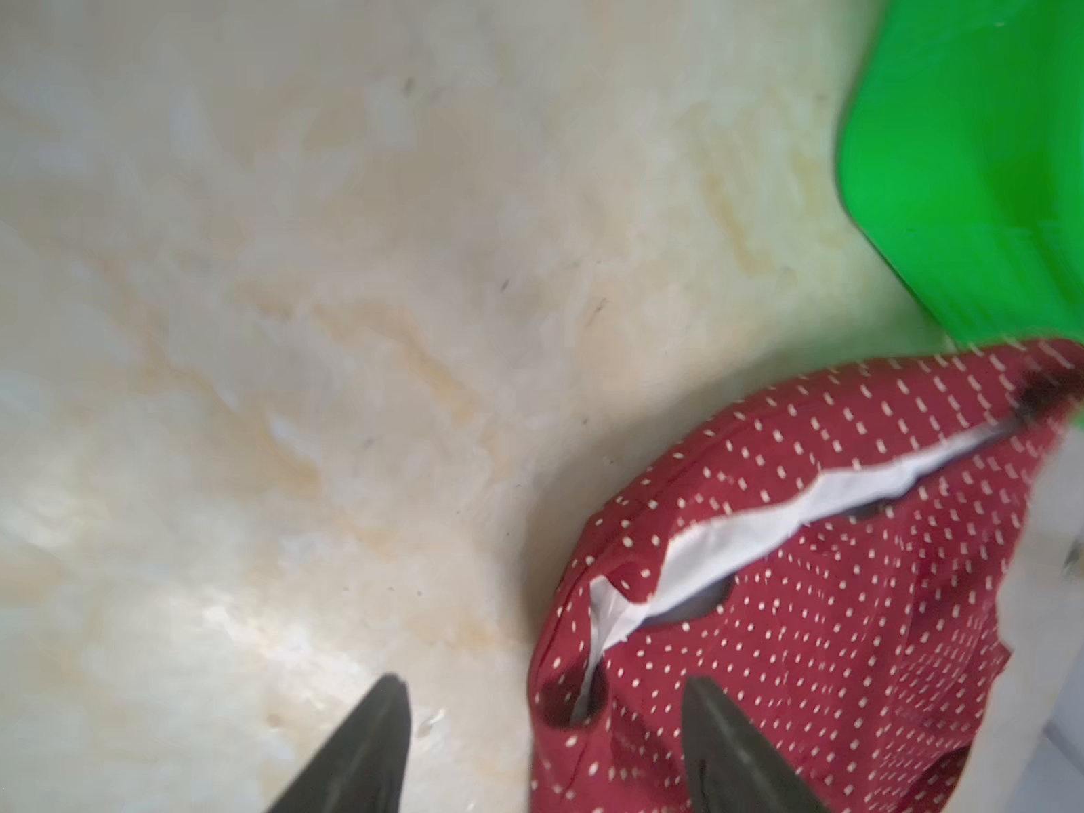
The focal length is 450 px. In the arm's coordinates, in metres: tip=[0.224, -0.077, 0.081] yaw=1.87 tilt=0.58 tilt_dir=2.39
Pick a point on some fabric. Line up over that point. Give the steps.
Fabric: pixel (815, 599)
Where the gripper would land: (424, 542)
Error right in the picture ≈ 0.183 m
Error up in the picture ≈ -0.056 m
Picture right, in the arm's axes = (cos(yaw), sin(yaw)) = (cos(1.87), sin(1.87)) = (-0.295, 0.956)
Picture up, in the arm's axes = (-sin(yaw), cos(yaw)) = (-0.956, -0.295)
Move = error right × picture right + error up × picture up = 0.183 × (-0.295, 0.956) + (-0.056) × (-0.956, -0.295) = (0.000, 0.191) m
New position = tip + move = (0.224, -0.077) + (0.000, 0.191) = (0.224, 0.114) m
Length of the move = √(0.000² + 0.191²) = 0.191 m
Lined up before the move (within 0.02 m)? 0.191 ≥ 0.02, so no
